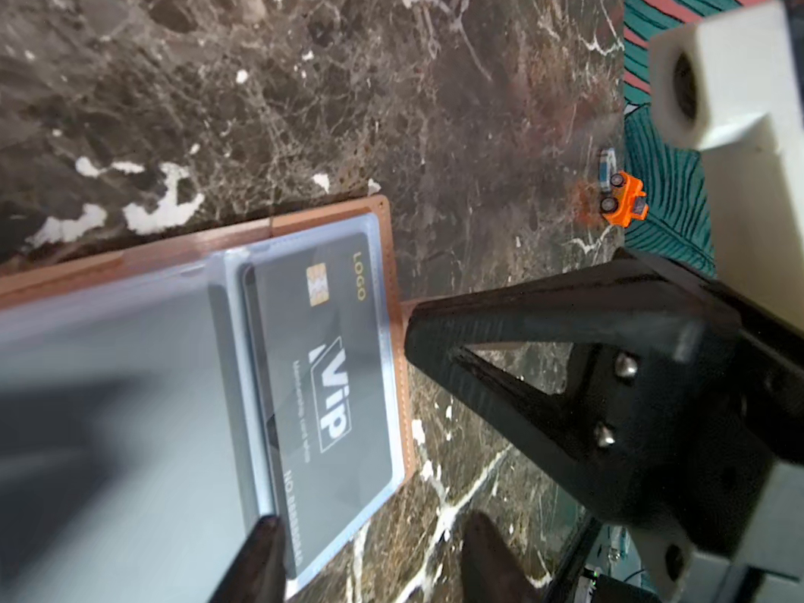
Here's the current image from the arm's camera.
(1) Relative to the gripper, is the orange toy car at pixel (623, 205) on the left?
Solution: no
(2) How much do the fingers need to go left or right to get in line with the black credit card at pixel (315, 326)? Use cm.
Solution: With respect to the gripper tips, the lateral displacement of the black credit card at pixel (315, 326) is 1.7 centimetres left.
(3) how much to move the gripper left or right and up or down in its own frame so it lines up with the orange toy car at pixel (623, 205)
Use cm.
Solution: To line the gripper up with the orange toy car at pixel (623, 205) in its own frame, it should move 23.1 centimetres right and 8.8 centimetres down.
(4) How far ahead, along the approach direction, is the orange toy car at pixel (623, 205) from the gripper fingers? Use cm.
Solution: The remaining forward travel before the fingers are even with the orange toy car at pixel (623, 205) is 37.1 centimetres.
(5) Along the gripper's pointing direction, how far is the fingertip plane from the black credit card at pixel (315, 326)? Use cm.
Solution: Moving straight along its axis, the tool tip reaches the level of the black credit card at pixel (315, 326) after 6.7 centimetres.
